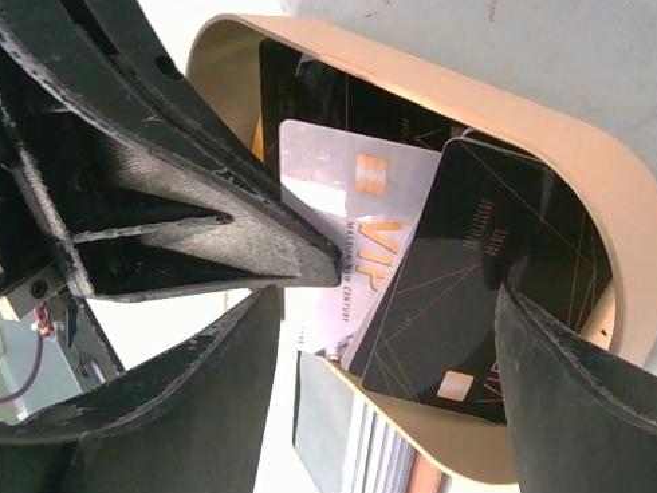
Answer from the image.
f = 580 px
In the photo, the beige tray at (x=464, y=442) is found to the right of the gripper.
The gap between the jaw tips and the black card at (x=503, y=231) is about 3.7 centimetres.
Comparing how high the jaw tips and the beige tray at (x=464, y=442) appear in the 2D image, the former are higher.
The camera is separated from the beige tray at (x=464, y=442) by 17.1 centimetres.
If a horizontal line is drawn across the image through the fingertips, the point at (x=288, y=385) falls below it.
